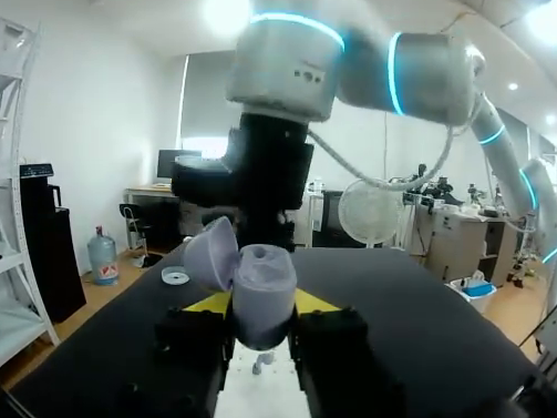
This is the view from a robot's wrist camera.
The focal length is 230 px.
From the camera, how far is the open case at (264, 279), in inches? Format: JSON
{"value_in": 4.0}
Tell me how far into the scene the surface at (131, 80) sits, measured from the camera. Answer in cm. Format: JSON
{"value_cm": 184.7}
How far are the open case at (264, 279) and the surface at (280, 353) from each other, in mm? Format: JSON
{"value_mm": 212}
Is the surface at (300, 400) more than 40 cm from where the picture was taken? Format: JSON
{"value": false}
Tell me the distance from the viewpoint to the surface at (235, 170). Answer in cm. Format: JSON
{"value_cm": 17.8}
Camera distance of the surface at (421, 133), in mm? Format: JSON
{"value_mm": 2517}
